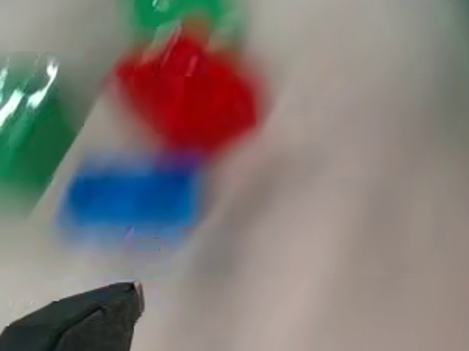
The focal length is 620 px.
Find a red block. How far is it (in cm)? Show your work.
Position in the image: (189, 91)
Opposite edges: (155, 48), (233, 142)
Size in pixels = sqrt((233 - 155)^2 + (142 - 48)^2) = 122 px
True size: about 3.3 cm
Depth = focal length * true size / size in pixels = 620 * 3.3 / 122 = 16.8 cm
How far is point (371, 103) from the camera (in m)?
0.20
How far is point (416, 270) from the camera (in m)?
0.16
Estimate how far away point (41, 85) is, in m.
0.17
